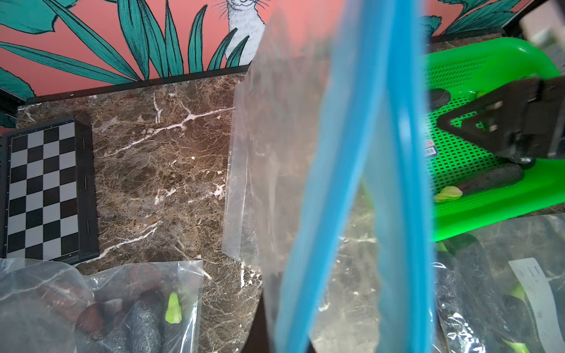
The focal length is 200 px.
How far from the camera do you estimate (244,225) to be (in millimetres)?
363

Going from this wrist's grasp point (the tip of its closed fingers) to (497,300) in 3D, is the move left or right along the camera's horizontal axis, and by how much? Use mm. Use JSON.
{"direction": "right", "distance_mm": 338}

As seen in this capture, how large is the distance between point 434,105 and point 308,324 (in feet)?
1.57

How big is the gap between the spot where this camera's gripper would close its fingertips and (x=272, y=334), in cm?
3.3

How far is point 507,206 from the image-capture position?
0.27 m

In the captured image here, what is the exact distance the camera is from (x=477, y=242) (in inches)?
12.94

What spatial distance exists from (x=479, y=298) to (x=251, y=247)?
362 mm

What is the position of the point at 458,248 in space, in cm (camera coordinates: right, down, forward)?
(29.4, 11.8, 32.0)

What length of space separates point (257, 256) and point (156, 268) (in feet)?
0.56

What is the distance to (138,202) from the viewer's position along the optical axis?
1.219ft

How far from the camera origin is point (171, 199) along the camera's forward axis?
0.37 metres

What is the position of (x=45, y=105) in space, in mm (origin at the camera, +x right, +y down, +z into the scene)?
(-497, -132, 422)

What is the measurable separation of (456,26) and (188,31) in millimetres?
662

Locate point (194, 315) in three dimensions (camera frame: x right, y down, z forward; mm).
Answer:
(-136, 223, 325)

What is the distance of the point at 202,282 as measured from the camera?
334 millimetres

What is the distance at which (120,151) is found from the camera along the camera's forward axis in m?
0.40

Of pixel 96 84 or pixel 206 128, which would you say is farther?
pixel 96 84

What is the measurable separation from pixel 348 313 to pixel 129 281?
368 mm

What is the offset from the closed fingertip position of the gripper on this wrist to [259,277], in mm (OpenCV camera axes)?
(-30, 122, 247)

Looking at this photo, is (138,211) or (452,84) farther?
(452,84)

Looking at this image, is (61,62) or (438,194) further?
(61,62)

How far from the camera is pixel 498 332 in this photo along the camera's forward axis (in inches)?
11.41

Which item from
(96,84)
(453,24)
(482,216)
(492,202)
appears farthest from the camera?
(453,24)

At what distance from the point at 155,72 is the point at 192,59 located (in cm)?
9.1

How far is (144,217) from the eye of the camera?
0.36 metres

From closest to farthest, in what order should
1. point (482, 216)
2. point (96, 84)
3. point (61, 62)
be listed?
point (482, 216)
point (61, 62)
point (96, 84)

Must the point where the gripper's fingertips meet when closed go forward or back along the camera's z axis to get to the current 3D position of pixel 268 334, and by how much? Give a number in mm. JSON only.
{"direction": "back", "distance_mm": 34}
